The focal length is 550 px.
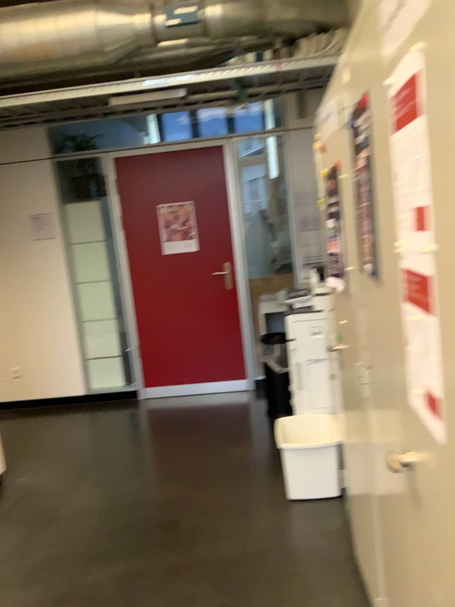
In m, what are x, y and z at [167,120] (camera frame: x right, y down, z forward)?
(-0.49, -1.50, 4.50)

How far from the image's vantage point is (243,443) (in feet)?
12.2

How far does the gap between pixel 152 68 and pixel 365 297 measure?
99.8 inches

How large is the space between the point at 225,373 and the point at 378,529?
318 centimetres

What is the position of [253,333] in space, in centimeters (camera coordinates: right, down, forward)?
(23, 27, 481)

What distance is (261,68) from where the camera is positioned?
3.35m

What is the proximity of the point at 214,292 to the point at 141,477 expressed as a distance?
1846 mm

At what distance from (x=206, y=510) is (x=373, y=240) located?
1939 mm

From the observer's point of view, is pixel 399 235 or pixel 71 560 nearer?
pixel 399 235

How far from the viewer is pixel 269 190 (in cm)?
466

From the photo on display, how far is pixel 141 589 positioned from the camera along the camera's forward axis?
90.0 inches

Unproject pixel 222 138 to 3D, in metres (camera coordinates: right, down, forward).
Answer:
(-0.04, -1.35, 4.52)

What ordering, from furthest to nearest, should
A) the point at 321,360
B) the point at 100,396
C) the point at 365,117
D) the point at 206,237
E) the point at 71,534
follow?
the point at 100,396
the point at 206,237
the point at 321,360
the point at 71,534
the point at 365,117

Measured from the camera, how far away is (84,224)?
191 inches

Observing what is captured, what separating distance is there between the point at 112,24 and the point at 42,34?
42 centimetres

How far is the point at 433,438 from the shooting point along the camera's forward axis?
892 mm

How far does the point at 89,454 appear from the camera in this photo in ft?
12.4

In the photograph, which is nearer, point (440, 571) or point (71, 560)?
point (440, 571)

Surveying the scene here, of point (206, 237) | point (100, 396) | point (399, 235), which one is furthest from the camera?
point (100, 396)

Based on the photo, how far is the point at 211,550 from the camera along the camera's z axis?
8.23 feet

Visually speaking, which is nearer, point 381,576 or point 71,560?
point 381,576

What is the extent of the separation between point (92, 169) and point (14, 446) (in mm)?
2372

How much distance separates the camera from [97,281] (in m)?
4.92
